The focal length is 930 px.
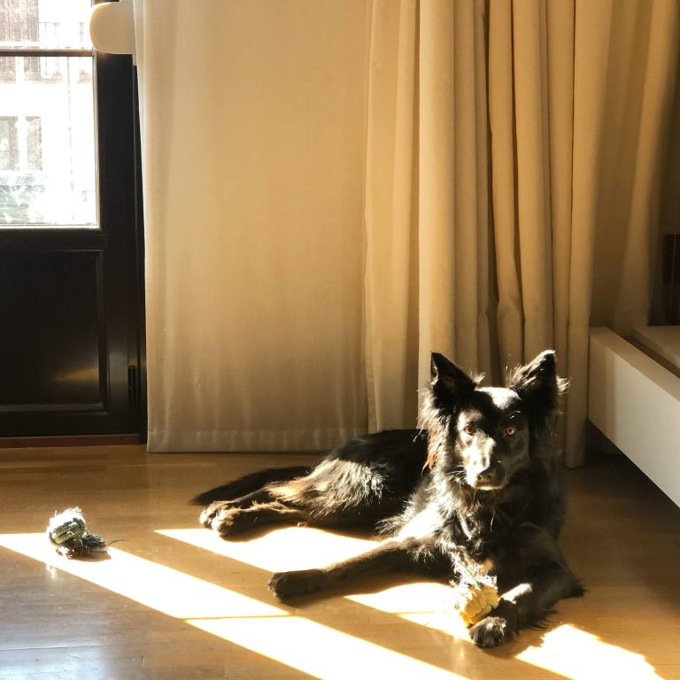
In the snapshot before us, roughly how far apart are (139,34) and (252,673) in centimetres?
213

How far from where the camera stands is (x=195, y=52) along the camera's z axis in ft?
10.2

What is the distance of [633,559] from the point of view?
2.52 m

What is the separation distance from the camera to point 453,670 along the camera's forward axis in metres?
1.94

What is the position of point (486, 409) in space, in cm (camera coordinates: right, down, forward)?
(36, 17, 228)

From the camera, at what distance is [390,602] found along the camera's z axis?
7.36ft

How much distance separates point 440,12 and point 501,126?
0.41m

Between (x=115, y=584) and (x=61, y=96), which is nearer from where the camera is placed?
(x=115, y=584)

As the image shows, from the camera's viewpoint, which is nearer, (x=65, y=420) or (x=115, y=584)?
(x=115, y=584)

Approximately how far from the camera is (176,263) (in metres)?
3.26

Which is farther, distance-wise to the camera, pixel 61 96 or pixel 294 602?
pixel 61 96

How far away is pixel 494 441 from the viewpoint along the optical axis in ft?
7.34

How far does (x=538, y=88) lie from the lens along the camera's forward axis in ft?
9.77

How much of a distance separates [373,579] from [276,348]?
3.86ft

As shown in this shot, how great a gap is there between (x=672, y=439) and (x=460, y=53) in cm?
136

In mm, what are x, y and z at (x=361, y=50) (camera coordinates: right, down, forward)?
(74, -980, 3150)

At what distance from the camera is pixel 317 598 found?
7.40 feet

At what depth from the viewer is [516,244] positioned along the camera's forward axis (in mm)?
3158

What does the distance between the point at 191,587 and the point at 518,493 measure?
0.85 meters

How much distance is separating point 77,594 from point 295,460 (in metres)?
1.14

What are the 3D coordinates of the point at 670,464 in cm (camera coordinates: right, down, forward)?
(88, 33, 248)
